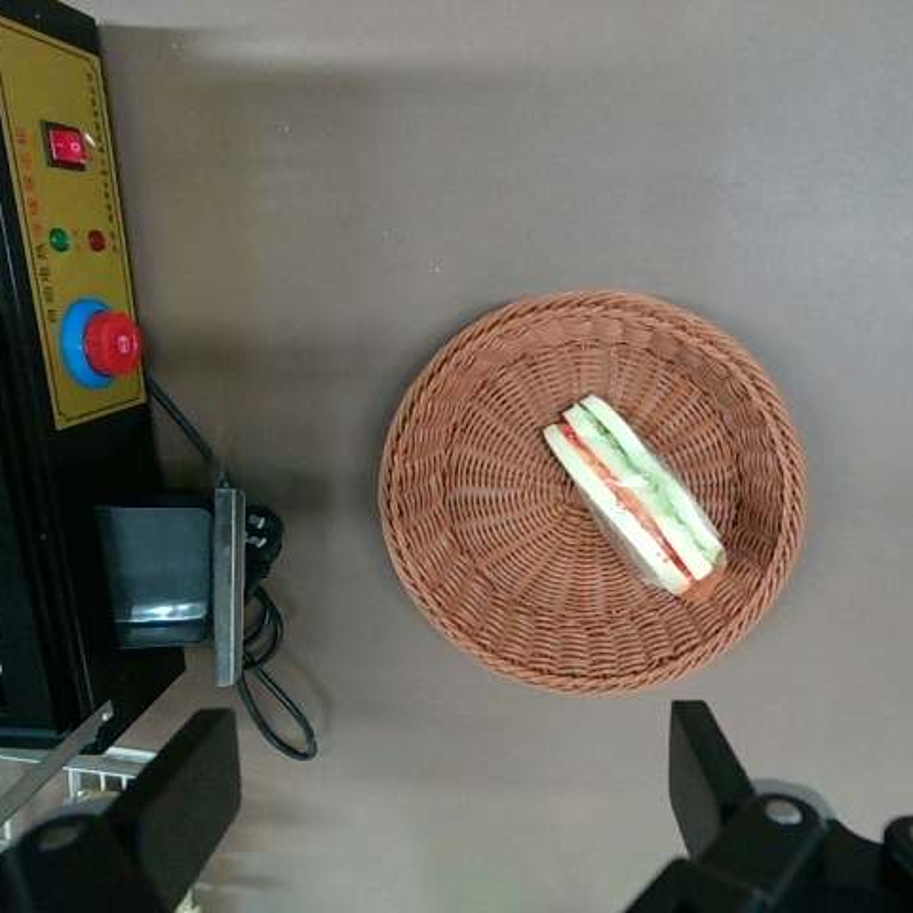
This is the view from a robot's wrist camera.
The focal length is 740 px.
Of the two objects, the sandwich and the round woven basket seen at (x=501, y=552), the one with the shorter real length is the sandwich.
Horizontal move in the image needed to bring the sandwich to the round woven basket seen at (x=501, y=552): left.
